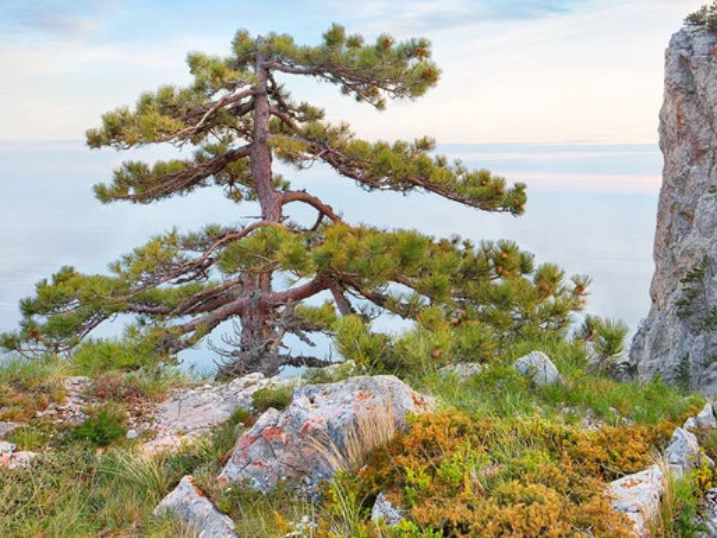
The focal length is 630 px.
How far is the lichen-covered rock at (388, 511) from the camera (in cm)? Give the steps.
Endpoints: (373, 504), (402, 517)
True span ≈ 18.9 cm
Span in pixels = √((402 - 373)² + (517 - 504)²) = 32 px
Distance from the camera = focal length · true span / span in pixels = 630 · 18.9 / 32 = 372.1 cm
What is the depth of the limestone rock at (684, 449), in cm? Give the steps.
Endpoints: (692, 433), (676, 467)
True span ≈ 26.2 cm
Span in pixels = √((692 - 676)² + (467 - 433)²) = 38 px
Distance from the camera = focal length · true span / span in pixels = 630 · 26.2 / 38 = 434.4 cm
